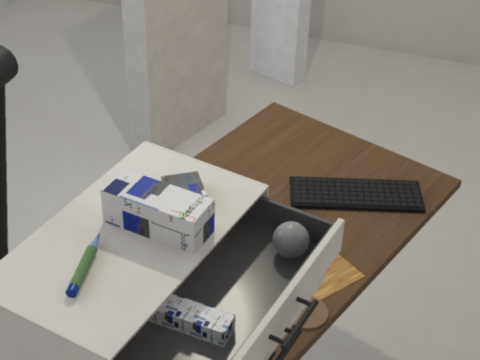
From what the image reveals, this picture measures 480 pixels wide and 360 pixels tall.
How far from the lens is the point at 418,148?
3.927m

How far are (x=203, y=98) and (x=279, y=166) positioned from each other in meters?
1.697

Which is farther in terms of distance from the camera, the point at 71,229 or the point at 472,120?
the point at 472,120

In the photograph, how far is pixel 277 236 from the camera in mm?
1439

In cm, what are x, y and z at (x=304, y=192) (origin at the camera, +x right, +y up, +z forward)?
(17.5, -3.3, 216.6)

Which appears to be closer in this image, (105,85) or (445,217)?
(445,217)

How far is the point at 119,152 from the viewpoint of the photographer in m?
3.842

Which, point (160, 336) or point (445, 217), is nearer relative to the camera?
point (160, 336)

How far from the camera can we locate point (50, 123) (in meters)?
4.031

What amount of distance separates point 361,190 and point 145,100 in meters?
1.651

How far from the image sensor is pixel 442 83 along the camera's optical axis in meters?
4.444

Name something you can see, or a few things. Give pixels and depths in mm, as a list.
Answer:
- box (158, 211): 1330 mm
- marker (82, 268): 1291 mm

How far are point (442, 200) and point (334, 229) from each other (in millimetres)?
853

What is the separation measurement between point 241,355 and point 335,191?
1046 millimetres

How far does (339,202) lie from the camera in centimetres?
213.5

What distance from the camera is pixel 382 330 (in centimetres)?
297.1

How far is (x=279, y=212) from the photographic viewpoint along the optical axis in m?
1.506

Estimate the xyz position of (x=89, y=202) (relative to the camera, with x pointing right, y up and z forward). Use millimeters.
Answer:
(-273, -40, 1456)
